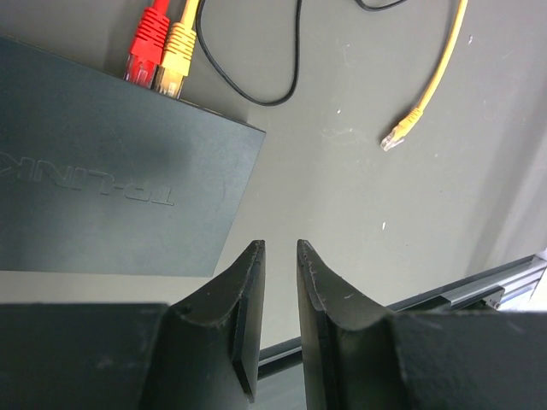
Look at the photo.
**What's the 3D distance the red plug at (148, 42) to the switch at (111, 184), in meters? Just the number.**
0.069

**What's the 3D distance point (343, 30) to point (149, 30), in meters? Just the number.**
0.130

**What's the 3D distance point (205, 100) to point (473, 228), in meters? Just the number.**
0.427

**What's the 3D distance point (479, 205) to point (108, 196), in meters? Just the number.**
0.452

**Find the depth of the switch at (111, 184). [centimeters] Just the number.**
16.2

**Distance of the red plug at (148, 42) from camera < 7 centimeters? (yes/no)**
no

